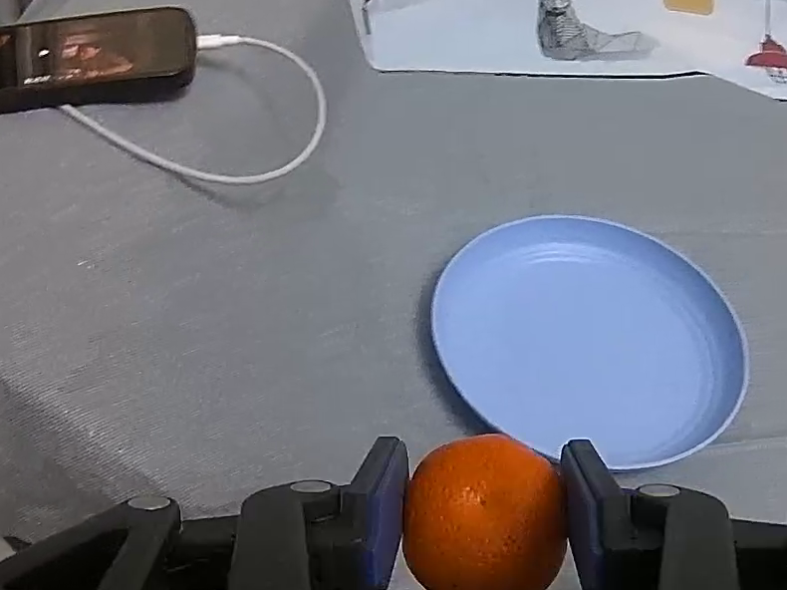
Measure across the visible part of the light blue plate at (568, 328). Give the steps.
Physical size ~ 19.8 cm
Edge pixels: (432, 310), (747, 372)
Apparent size = sqrt((747 - 432)**2 + (372 - 310)**2) = 321 px
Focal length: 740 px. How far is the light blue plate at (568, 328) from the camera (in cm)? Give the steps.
Distance = focal length * physical size / apparent size = 740 * 19.8 / 321 = 45.6 cm
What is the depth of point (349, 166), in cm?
51.7
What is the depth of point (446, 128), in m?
0.604
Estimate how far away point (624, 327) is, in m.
0.471
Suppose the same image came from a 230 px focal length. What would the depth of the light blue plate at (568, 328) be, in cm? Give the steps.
Distance = focal length * physical size / apparent size = 230 * 19.8 / 321 = 14.2 cm
